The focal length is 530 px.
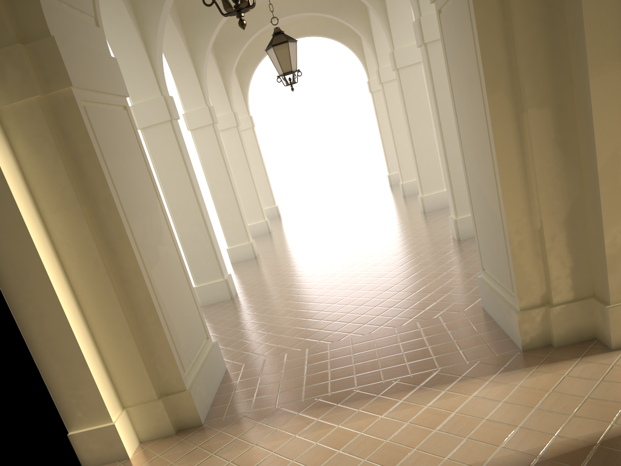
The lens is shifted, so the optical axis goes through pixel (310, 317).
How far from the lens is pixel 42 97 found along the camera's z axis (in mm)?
4857

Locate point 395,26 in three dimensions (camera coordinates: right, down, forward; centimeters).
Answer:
(200, -689, 1256)

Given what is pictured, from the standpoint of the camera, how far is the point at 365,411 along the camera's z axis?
17.0 ft

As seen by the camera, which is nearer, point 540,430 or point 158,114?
point 540,430

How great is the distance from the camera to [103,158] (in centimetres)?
516

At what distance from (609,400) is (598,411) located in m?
0.18

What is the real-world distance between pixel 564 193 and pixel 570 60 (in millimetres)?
1124

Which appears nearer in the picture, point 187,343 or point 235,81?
point 187,343

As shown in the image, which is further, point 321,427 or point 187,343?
point 187,343

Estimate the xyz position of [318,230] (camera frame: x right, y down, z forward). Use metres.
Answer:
(0.24, -2.58, 15.79)

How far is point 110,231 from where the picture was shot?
5245mm

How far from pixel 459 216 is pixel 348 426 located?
256 inches

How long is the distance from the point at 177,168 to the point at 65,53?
532 centimetres

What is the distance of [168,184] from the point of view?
33.4 ft

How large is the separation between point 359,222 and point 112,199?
1068cm

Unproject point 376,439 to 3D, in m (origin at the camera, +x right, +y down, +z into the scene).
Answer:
(0.58, 1.07, 4.68)

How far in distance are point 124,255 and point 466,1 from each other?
3943 mm

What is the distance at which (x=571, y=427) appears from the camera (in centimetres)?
412

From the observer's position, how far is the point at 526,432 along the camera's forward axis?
4213 mm

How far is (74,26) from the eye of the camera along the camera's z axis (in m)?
5.21

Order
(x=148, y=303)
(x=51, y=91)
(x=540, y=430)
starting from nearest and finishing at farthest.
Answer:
(x=540, y=430), (x=51, y=91), (x=148, y=303)

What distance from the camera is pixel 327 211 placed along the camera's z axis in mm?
19188

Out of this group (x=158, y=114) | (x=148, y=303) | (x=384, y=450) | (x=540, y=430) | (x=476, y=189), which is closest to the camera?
(x=540, y=430)
